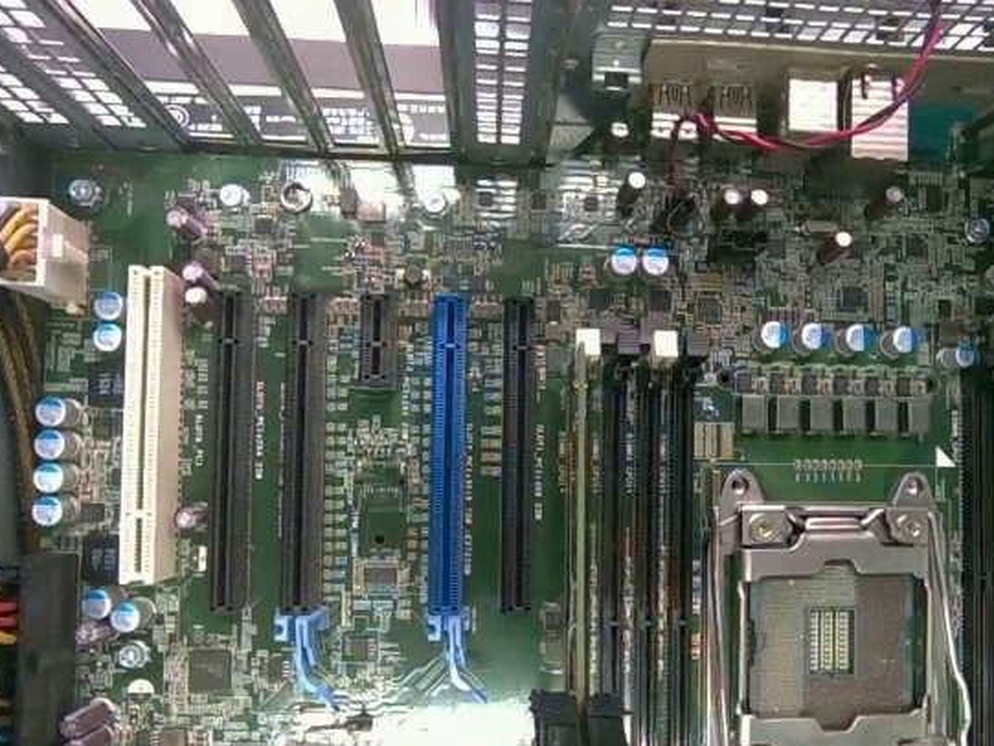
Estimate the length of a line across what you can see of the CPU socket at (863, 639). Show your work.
Real size ≈ 7.9 cm
Opposite edges: (706, 638), (952, 640)
Size in the image = √((952 − 706)² + (640 − 638)²) = 246 px
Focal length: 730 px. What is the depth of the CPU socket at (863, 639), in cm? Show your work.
Depth = focal length × real size ÷ size in the image = 730 × 7.9 ÷ 246 = 23.4 cm
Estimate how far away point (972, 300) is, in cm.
23.1
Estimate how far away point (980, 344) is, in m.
0.230
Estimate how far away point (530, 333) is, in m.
0.215
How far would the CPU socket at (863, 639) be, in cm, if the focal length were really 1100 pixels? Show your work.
Depth = focal length × real size ÷ size in the image = 1100 × 7.9 ÷ 246 = 35.3 cm
